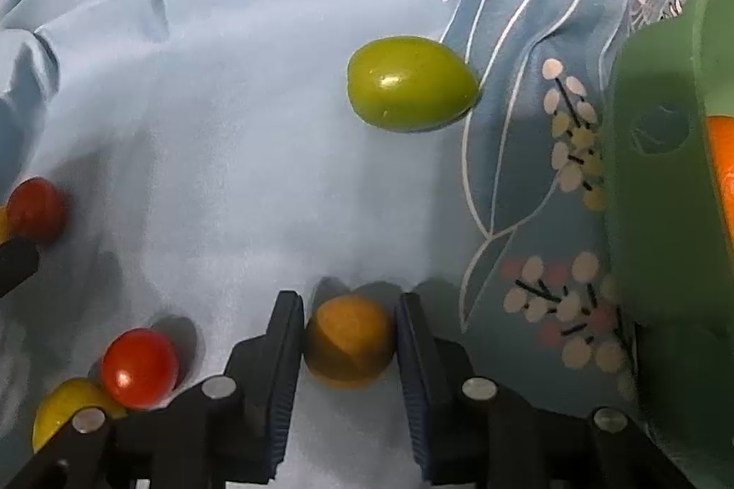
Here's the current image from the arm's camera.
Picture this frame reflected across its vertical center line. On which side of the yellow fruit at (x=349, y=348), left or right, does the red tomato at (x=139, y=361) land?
Right
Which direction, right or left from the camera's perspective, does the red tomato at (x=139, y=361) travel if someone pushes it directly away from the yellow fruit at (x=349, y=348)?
Left
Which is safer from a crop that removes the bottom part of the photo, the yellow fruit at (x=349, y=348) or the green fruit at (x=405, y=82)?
The green fruit
